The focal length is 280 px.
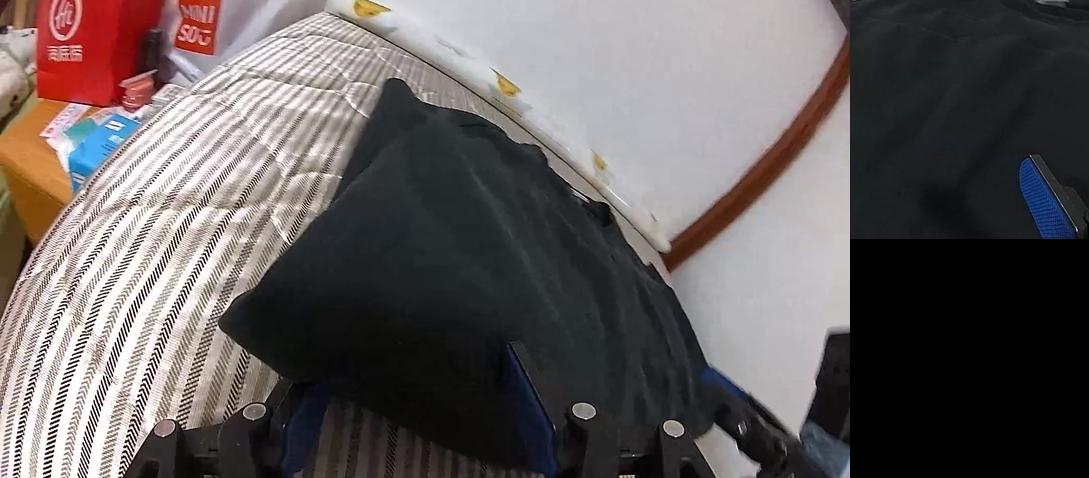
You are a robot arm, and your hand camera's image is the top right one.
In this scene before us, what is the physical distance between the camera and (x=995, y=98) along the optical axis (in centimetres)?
22.2

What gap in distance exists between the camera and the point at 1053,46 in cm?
26.1

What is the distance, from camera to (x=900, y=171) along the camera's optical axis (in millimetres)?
186

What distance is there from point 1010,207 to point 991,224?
0.016m

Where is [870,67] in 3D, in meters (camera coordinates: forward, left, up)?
(0.237, 0.090, 0.046)

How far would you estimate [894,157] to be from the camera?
0.192 meters

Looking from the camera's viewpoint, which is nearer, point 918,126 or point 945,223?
point 945,223

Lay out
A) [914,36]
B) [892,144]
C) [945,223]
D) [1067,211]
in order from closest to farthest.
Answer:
[1067,211] < [945,223] < [892,144] < [914,36]

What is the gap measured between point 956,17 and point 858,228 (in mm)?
237

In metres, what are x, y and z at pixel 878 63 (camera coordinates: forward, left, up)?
(0.242, 0.083, 0.051)

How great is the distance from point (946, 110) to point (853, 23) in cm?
15.9

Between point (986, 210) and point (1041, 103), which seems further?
point (1041, 103)

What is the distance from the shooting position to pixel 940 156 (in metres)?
0.194

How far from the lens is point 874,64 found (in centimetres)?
24.1

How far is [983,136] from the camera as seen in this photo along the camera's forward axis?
20.3 cm

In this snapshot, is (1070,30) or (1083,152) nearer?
(1083,152)

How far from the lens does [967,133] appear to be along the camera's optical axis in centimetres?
20.5

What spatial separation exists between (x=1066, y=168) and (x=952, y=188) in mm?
79

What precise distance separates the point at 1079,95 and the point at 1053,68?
0.035m

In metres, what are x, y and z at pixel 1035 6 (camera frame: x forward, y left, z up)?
(0.324, -0.087, 0.139)

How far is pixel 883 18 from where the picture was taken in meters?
0.289

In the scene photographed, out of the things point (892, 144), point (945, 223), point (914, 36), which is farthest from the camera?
point (914, 36)

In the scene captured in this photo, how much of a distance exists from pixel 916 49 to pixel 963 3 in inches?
4.13
